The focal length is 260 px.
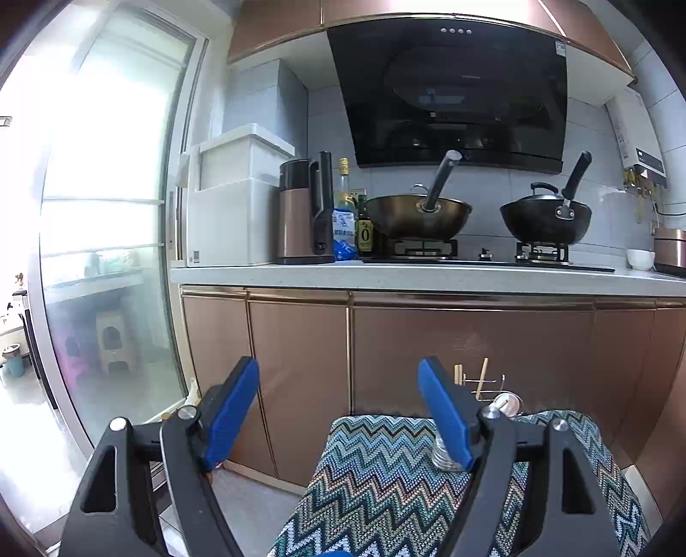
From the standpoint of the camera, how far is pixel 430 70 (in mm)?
588

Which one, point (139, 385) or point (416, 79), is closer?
point (416, 79)

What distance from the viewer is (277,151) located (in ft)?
2.199

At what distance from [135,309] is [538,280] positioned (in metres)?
1.180

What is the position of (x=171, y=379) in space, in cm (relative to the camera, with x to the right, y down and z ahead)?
(-70.0, 37.9, 88.7)

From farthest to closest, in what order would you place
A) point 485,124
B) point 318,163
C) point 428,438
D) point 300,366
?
point 485,124 > point 300,366 > point 318,163 > point 428,438

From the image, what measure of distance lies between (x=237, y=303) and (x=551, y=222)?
2.796 feet

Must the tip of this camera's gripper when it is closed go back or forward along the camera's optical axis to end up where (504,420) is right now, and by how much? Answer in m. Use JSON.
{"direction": "back", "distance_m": 0.063}

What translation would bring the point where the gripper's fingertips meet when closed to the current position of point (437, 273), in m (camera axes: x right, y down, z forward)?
(0.183, -0.063, 0.338)

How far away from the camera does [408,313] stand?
19.85 inches

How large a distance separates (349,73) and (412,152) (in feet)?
1.291

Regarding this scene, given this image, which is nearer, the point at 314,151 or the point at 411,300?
the point at 411,300

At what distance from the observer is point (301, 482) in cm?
68.7

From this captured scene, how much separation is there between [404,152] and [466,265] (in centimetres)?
62.4

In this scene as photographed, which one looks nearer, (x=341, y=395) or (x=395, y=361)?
(x=395, y=361)

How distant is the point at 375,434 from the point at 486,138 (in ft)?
3.409

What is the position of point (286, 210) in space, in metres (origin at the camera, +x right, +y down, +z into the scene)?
(-0.127, -0.184, 0.599)

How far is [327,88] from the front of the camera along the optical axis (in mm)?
1008

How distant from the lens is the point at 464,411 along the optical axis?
0.250 ft

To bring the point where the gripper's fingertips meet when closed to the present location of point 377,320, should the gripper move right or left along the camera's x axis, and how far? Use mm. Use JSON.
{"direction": "right", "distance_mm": 76}

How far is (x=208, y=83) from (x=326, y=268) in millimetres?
1021

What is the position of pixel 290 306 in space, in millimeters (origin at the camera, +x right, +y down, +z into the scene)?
(-108, 42, 578)

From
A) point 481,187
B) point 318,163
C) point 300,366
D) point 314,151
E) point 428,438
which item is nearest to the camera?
point 428,438

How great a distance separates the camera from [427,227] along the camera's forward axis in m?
0.665

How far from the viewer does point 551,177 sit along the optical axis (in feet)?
2.583

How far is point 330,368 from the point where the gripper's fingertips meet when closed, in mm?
469

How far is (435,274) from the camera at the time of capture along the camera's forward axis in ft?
1.543
